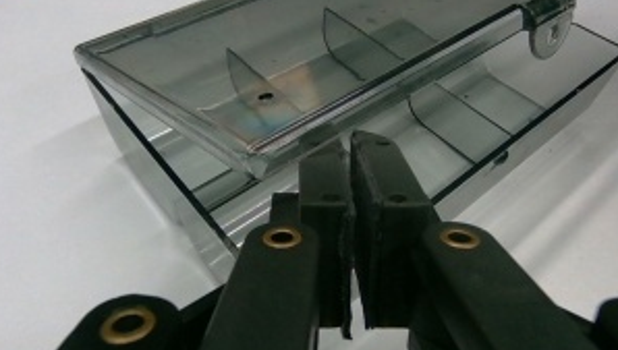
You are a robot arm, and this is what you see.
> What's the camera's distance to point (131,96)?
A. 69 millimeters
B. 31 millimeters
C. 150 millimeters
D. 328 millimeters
C. 150 millimeters
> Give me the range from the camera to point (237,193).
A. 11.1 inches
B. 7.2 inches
B. 7.2 inches
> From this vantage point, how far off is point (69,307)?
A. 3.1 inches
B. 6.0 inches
B. 6.0 inches
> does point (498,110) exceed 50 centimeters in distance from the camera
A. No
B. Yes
A. No
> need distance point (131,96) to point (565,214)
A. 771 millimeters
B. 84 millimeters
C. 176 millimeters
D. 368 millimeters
C. 176 millimeters
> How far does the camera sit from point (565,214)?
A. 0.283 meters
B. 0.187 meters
B. 0.187 meters
